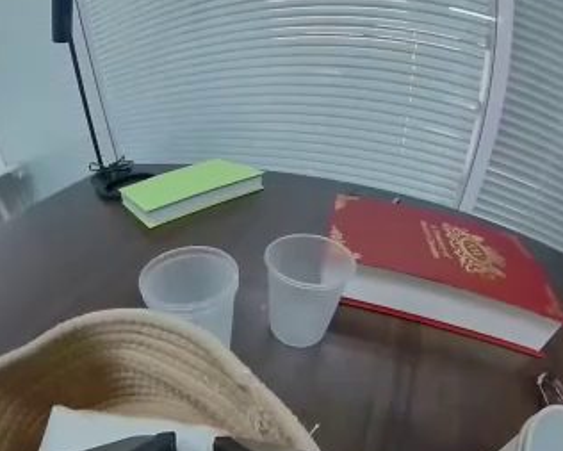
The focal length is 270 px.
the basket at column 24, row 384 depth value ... 3.3 inches
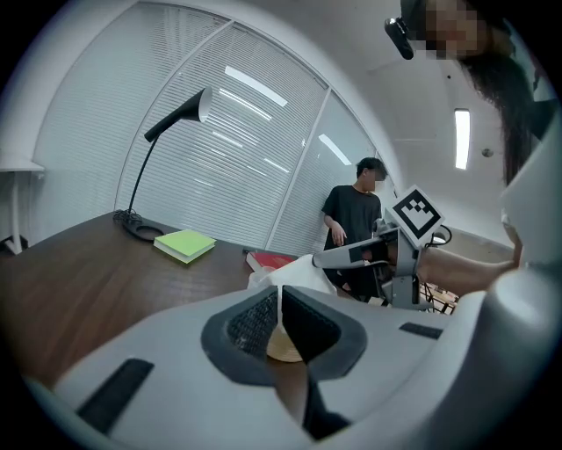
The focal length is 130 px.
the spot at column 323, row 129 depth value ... 40.1 inches
